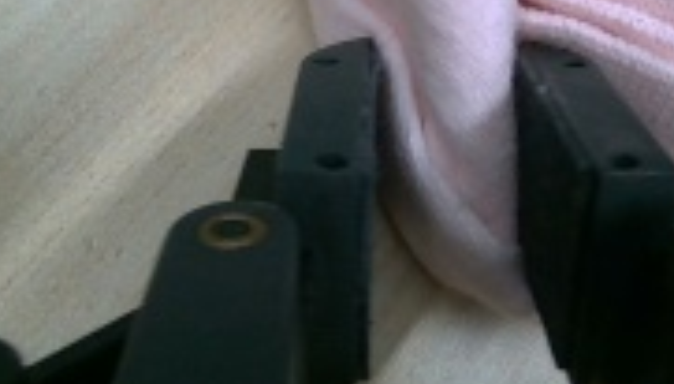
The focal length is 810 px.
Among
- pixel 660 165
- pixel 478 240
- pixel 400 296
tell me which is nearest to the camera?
pixel 660 165

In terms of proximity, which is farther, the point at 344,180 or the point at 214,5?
the point at 214,5

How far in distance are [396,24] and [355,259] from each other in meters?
0.03

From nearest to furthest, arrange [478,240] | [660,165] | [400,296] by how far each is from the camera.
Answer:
[660,165] < [478,240] < [400,296]

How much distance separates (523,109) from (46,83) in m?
0.06

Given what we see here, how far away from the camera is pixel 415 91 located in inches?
3.55

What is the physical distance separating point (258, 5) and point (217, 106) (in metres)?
0.02

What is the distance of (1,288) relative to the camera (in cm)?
10.0

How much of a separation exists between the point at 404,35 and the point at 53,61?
0.153 feet

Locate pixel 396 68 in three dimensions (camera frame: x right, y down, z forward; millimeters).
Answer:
(7, -14, 91)

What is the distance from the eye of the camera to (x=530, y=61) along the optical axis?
85 mm

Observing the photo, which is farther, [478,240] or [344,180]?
[478,240]

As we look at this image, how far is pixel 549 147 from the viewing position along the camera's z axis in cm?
7.6

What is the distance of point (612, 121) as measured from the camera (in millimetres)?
75

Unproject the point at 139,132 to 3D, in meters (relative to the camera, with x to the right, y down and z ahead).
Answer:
(-0.025, -0.008, 0.107)

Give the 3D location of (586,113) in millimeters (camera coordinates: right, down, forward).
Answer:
(24, -7, 75)

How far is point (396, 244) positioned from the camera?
11.2cm

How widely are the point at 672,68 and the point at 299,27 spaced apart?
0.171 feet

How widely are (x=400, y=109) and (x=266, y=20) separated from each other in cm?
3.3

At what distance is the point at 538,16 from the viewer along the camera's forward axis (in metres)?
0.09

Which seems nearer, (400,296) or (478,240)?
(478,240)

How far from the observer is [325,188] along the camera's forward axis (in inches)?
2.72

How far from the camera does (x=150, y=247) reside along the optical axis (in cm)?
10.5
